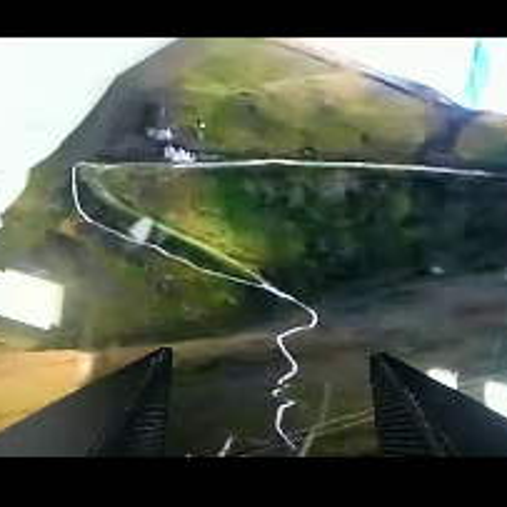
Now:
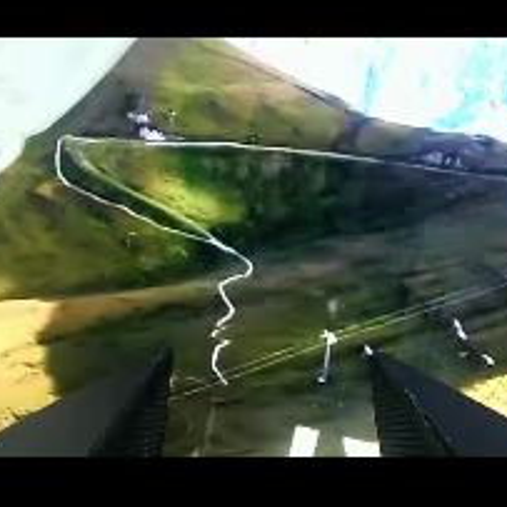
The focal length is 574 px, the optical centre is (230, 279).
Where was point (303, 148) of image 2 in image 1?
[378, 161]
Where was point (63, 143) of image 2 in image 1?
[78, 172]
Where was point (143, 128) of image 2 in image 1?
[168, 147]
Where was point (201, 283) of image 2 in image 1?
[255, 335]
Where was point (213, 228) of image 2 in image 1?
[264, 270]
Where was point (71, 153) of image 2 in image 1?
[89, 184]
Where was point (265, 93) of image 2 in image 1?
[321, 89]
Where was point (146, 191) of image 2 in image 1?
[178, 225]
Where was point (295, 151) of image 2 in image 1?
[367, 165]
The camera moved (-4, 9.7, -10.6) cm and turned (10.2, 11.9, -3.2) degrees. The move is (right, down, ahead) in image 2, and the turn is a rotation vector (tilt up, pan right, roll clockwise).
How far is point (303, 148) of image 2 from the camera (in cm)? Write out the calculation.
Match in image 1: (378, 161)
Lens distortion: small
Corrected for the turn = (378, 161) rotated by (-10.2, -11.9, 3.2) degrees = (257, 272)
Disparity in y = 272 - 148 = 124 px
Pixels from centre = 272 - 279 = -7 px
Depth = (focal length · move down - pixels from centre · move ahead) / disparity = (574 · 9.7 - (-7) · (-10.6)) / 124 = (5567.8 - 74.2) / 124 = 5493.6 / 124 = 44.3 cm
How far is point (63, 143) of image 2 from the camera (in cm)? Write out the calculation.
Match in image 1: (78, 172)
Lens distortion: small
Corrected for the turn = (78, 172) rotated by (-10.2, -11.9, 3.2) degrees = (-51, 259)
Disparity in y = 259 - 143 = 116 px
Pixels from centre = 259 - 279 = -20 px
Depth = (focal length · move down - pixels from centre · move ahead) / disparity = (574 · 9.7 - (-20) · (-10.6)) / 116 = (5567.8 - 212) / 116 = 5355.8 / 116 = 46.2 cm
